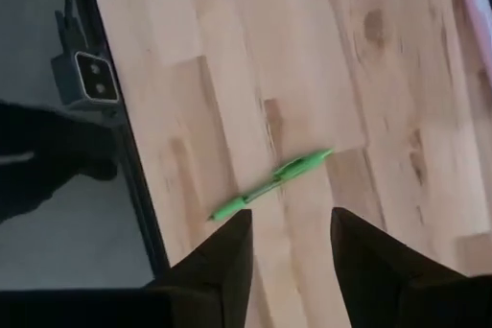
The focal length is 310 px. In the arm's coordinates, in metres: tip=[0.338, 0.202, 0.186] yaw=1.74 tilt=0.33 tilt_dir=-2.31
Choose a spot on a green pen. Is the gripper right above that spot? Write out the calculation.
Green pen: at (270, 186)
Going straight down, the gripper lands at: (315, 167)
Offset right in the picture ~ -0.042 m
Offset up in the picture ~ -0.019 m
Picture right, in the arm's axes = (cos(yaw), sin(yaw)) = (cos(1.74), sin(1.74)) = (-0.168, 0.986)
Picture up, in the arm's axes = (-sin(yaw), cos(yaw)) = (-0.986, -0.168)
Move = offset right * picture right + offset up * picture up = -0.042 * (-0.168, 0.986) + (-0.019) * (-0.986, -0.168) = (0.026, -0.038) m
New position = tip + move = (0.338, 0.202) + (0.026, -0.038) = (0.364, 0.164) m
Distance to move = sqrt(0.026**2 + (-0.038)**2) = 0.046 m
Lined up (within 0.02 m)? 0.046 >= 0.02, so no
